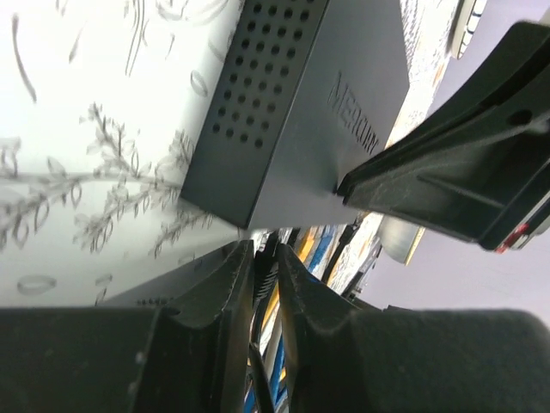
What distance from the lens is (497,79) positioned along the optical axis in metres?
0.160

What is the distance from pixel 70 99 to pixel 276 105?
0.159 feet

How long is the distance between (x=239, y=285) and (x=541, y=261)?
80.9 centimetres

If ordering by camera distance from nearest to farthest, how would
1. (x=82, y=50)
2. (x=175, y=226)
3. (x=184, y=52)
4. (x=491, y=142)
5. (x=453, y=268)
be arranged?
(x=82, y=50) → (x=184, y=52) → (x=175, y=226) → (x=491, y=142) → (x=453, y=268)

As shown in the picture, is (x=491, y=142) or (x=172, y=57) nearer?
(x=172, y=57)

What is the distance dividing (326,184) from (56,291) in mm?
100

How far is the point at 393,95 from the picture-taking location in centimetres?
18.1

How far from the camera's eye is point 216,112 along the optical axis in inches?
3.83

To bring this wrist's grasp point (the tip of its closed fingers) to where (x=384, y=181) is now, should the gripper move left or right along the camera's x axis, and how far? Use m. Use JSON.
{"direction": "right", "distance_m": 0.054}

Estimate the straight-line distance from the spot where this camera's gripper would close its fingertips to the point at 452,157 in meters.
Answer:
0.094

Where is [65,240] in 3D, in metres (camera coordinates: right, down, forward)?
(-0.045, 0.007, 0.075)

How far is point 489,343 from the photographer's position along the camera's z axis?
3.1cm

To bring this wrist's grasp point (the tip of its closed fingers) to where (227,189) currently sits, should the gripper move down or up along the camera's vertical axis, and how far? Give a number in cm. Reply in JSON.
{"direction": "up", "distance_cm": 2.4}

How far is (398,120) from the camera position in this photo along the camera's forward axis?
1.254 feet

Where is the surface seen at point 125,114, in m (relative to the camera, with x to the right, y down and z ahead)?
(-0.032, -0.021, 0.075)

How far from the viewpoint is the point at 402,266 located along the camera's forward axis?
822 millimetres

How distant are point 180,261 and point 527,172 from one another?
0.521ft

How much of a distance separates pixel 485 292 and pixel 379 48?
0.785m

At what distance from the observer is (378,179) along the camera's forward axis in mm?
151

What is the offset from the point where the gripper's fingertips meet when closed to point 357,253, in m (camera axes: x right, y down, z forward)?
(0.141, 0.050, 0.374)

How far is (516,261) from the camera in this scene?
2.274 ft

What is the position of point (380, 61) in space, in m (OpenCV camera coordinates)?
(0.047, -0.061, 0.139)

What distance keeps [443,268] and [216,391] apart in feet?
2.714

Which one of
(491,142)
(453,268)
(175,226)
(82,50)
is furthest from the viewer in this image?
(453,268)

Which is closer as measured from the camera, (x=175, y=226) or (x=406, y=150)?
(x=175, y=226)

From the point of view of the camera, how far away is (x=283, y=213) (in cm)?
11.2

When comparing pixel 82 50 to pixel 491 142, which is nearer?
pixel 82 50
